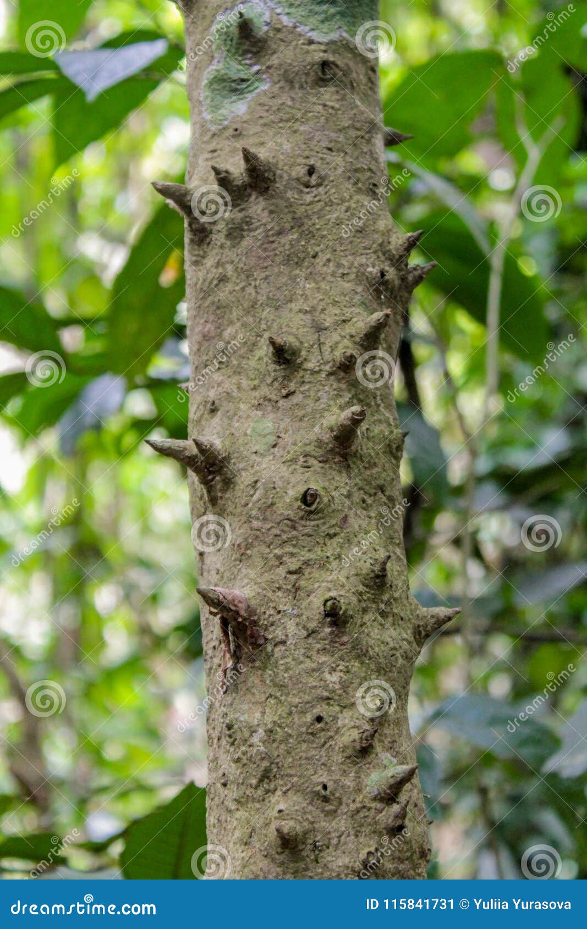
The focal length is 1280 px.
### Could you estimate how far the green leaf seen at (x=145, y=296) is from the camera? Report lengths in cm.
The depth is 83.3 centimeters.

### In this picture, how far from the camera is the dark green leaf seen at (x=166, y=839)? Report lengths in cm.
Around 67.4 centimeters.

